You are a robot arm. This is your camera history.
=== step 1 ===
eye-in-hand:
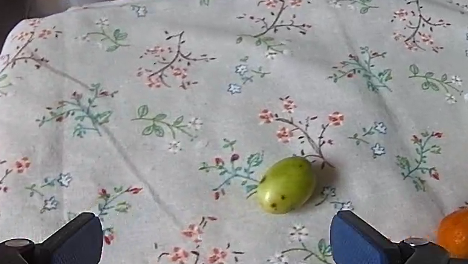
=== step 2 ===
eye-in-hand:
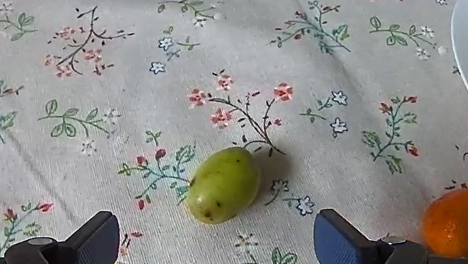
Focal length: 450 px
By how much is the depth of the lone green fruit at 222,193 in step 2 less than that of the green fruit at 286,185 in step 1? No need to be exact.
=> 0.05 m
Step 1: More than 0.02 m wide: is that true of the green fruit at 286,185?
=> Yes
